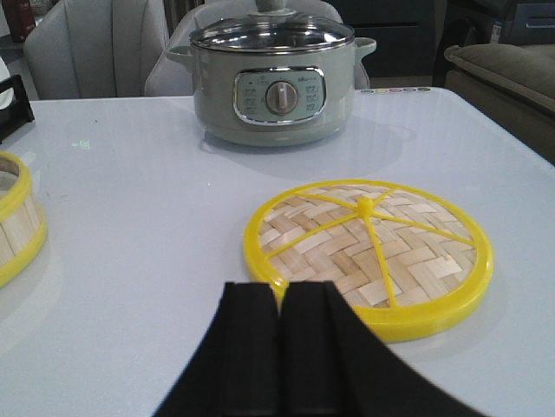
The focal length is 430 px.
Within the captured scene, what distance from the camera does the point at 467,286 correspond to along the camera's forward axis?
1.084 feet

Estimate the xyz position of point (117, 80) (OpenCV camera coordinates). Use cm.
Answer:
(-54.3, -40.8, 148.6)

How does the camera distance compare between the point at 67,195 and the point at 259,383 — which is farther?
the point at 67,195

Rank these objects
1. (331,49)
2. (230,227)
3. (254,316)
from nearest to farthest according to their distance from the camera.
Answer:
(254,316) < (230,227) < (331,49)

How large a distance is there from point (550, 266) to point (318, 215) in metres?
0.208

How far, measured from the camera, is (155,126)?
0.716 meters

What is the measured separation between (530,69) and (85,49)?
1.413m

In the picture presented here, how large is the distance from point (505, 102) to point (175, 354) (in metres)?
1.348

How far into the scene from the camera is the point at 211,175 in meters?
0.551

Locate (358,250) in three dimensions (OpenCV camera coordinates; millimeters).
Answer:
(69, 43, 350)

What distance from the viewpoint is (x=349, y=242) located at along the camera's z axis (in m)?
0.358

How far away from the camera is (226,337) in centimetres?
9.0

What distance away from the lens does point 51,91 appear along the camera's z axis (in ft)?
4.741

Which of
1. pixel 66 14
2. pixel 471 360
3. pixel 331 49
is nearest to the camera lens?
pixel 471 360

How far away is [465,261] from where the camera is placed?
1.159ft

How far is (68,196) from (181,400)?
49.8cm

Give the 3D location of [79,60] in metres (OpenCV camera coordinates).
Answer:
(-0.668, -0.472, 1.474)

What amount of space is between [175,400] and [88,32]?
5.312 ft

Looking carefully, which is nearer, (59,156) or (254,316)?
(254,316)

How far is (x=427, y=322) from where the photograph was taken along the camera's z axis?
0.306m

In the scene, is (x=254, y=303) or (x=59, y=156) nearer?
(x=254, y=303)

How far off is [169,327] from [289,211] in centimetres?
15.5

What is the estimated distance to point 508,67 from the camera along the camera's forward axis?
1.346m
